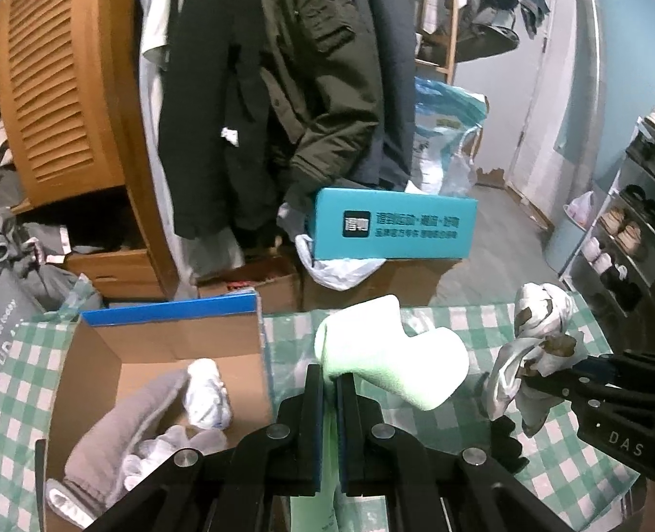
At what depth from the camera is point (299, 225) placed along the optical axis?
0.644 metres

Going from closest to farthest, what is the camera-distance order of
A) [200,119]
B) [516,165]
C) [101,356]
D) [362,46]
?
1. [101,356]
2. [362,46]
3. [200,119]
4. [516,165]

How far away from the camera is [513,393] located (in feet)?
0.433

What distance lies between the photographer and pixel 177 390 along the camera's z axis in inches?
9.59

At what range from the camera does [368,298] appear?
2.260ft

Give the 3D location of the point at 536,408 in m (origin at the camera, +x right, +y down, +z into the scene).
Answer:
(0.138, 0.089, 0.142)

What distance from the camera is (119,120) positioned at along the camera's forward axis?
485 mm

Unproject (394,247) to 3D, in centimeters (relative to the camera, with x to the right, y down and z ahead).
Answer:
(13.1, -3.7, 57.5)

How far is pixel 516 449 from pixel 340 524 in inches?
8.81

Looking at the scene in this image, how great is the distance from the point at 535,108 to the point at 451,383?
6.461ft

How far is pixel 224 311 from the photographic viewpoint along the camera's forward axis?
291 millimetres

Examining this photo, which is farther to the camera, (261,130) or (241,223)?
(241,223)

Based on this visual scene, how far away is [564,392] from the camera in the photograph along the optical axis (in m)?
0.114

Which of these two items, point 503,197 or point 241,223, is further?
point 503,197

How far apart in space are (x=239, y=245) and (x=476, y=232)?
3.501 ft

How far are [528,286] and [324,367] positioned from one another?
0.157 m

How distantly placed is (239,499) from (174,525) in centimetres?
1.7

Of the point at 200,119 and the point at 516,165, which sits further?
the point at 516,165

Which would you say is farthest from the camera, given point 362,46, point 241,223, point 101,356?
point 241,223

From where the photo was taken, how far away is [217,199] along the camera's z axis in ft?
1.777

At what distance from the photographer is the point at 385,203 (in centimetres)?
53.5

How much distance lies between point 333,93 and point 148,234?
58.3 cm

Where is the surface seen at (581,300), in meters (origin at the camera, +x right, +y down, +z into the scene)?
(0.532, 0.055, 0.449)
